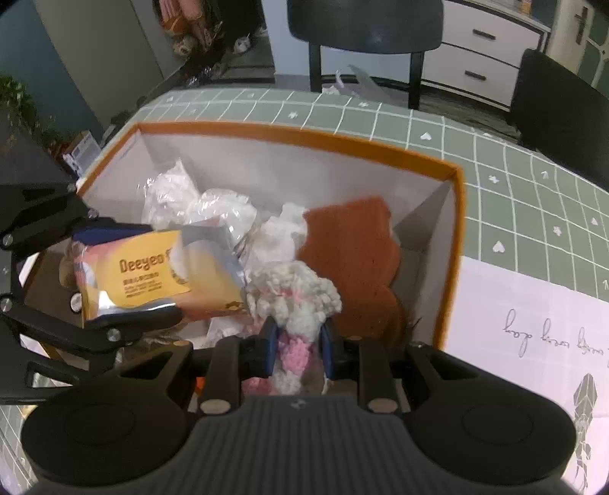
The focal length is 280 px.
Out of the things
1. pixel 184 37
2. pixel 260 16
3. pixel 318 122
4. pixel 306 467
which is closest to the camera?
pixel 306 467

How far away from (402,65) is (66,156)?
2073 millimetres

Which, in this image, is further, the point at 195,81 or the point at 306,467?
the point at 195,81

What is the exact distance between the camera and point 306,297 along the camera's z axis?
0.133 m

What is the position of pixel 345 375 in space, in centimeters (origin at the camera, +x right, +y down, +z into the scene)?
(1.6, 4.2, 9.3)

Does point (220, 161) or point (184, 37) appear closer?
point (220, 161)

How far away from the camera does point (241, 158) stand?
22.8 cm

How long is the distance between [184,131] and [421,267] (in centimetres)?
23.7

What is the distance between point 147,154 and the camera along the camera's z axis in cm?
25.9

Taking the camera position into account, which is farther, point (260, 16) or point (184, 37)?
point (260, 16)

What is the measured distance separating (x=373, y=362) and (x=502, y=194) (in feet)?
1.018

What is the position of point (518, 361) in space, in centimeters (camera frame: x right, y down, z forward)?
(19.7, 9.6, 18.8)

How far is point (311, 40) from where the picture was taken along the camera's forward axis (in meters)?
0.617

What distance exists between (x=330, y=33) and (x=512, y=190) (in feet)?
2.024

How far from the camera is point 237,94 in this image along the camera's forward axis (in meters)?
0.426

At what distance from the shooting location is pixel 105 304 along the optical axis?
0.137 metres

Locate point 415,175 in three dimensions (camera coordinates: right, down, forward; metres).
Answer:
(0.076, -0.053, 0.172)

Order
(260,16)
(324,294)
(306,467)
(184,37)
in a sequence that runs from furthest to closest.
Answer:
(260,16) → (184,37) → (324,294) → (306,467)

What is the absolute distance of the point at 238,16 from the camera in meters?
2.063

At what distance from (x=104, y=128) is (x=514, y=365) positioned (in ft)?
8.210

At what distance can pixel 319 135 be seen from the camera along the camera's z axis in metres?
0.179

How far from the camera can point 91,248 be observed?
14.8cm

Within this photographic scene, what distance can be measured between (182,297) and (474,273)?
24.8cm
